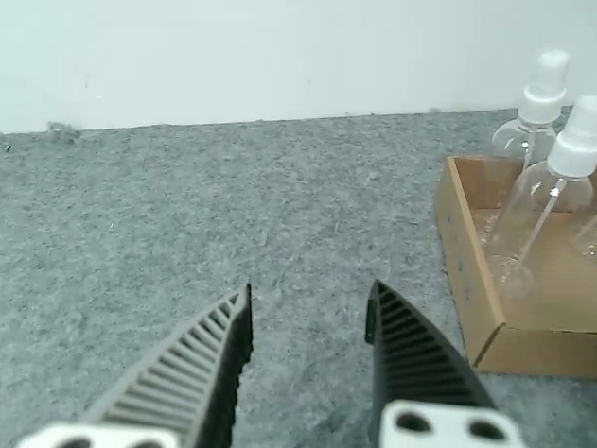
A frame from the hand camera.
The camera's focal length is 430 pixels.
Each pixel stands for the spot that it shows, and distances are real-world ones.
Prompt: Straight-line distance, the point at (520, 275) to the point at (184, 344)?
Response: roughly 295 mm

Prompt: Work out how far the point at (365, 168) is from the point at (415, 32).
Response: Roughly 171 mm.

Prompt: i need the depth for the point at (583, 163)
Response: It's 242 mm away.

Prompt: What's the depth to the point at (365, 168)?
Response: The point at (365, 168) sits about 455 mm away.

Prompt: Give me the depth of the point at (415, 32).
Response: The point at (415, 32) sits about 486 mm away.

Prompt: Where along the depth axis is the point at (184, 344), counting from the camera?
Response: Somewhere near 101 mm.

